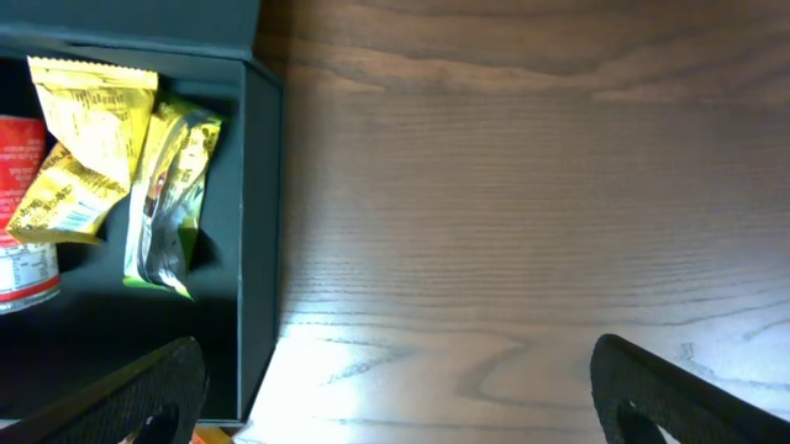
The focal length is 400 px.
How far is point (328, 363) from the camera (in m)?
0.288
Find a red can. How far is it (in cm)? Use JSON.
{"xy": [29, 260], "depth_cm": 21.1}
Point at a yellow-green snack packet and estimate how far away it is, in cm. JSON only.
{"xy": [166, 201], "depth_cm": 22.4}
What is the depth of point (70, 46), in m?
0.168
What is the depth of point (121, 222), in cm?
25.4
